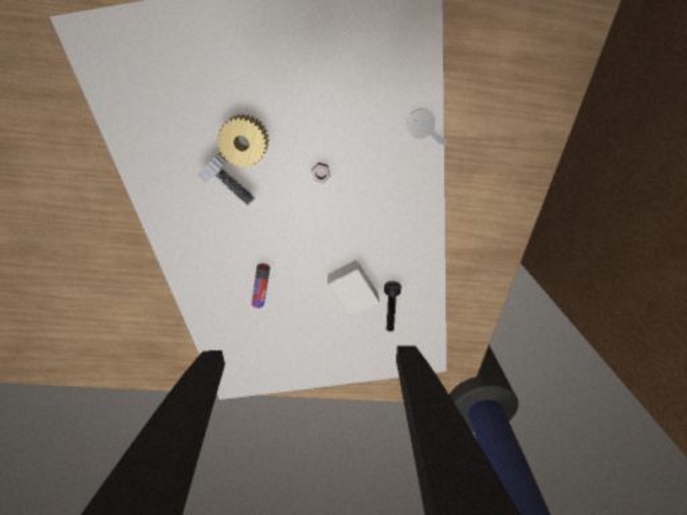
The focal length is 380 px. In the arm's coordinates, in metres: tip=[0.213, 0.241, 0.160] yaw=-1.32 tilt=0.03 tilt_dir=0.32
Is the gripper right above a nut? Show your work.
Nut: at (317, 177)
Going straight down, the gripper lands at: (321, 175)
Gap right in the picture ~ -0.004 m
Gap up in the picture ~ -0.001 m
Picture right, in the arm's axes = (cos(yaw), sin(yaw)) = (cos(-1.32), sin(-1.32)) = (0.248, -0.969)
Picture up, in the arm's axes = (-sin(yaw), cos(yaw)) = (0.969, 0.248)
Move = gap right * picture right + gap up * picture up = -0.004 * (0.248, -0.969) + (-0.001) * (0.969, 0.248) = (-0.002, 0.004) m
New position = tip + move = (0.213, 0.241) + (-0.002, 0.004) = (0.211, 0.245) m
Length of the move = sqrt((-0.002)**2 + 0.004**2) = 0.004 m
Lined up (within 0.02 m)? 0.004 < 0.02, so yes
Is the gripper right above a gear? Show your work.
Gear: at (236, 146)
Going straight down, the gripper lands at: (321, 175)
Gap right in the picture ~ -0.073 m
Gap up in the picture ~ 0.031 m
Picture right, in the arm's axes = (cos(yaw), sin(yaw)) = (cos(-1.32), sin(-1.32)) = (0.248, -0.969)
Picture up, in the arm's axes = (-sin(yaw), cos(yaw)) = (0.969, 0.248)
Move = gap right * picture right + gap up * picture up = -0.073 * (0.248, -0.969) + 0.031 * (0.969, 0.248) = (0.012, 0.078) m
New position = tip + move = (0.213, 0.241) + (0.012, 0.078) = (0.225, 0.319) m
Length of the move = sqrt(0.012**2 + 0.078**2) = 0.079 m
Lined up (within 0.02 m)? 0.079 >= 0.02, so no
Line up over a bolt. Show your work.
Bolt: at (234, 184)
Going straight down, the gripper lands at: (321, 175)
Gap right in the picture ~ -0.079 m
Gap up in the picture ~ -0.002 m
Picture right, in the arm's axes = (cos(yaw), sin(yaw)) = (cos(-1.32), sin(-1.32)) = (0.248, -0.969)
Picture up, in the arm's axes = (-sin(yaw), cos(yaw)) = (0.969, 0.248)
Move = gap right * picture right + gap up * picture up = -0.079 * (0.248, -0.969) + (-0.002) * (0.969, 0.248) = (-0.022, 0.076) m
New position = tip + move = (0.213, 0.241) + (-0.022, 0.076) = (0.191, 0.317) m
Length of the move = sqrt((-0.022)**2 + 0.076**2) = 0.079 m
Lined up to begin with (within 0.02 m)? 0.079 >= 0.02, so no
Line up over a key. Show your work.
Key: at (423, 125)
Going straight down, the gripper lands at: (321, 175)
Gap right in the picture ~ 0.091 m
Gap up in the picture ~ 0.044 m
Picture right, in the arm's axes = (cos(yaw), sin(yaw)) = (cos(-1.32), sin(-1.32)) = (0.248, -0.969)
Picture up, in the arm's axes = (-sin(yaw), cos(yaw)) = (0.969, 0.248)
Move = gap right * picture right + gap up * picture up = 0.091 * (0.248, -0.969) + 0.044 * (0.969, 0.248) = (0.065, -0.077) m
New position = tip + move = (0.213, 0.241) + (0.065, -0.077) = (0.278, 0.164) m
Length of the move = sqrt(0.065**2 + (-0.077)**2) = 0.101 m
Lined up to begin with (within 0.02 m)? 0.101 >= 0.02, so no
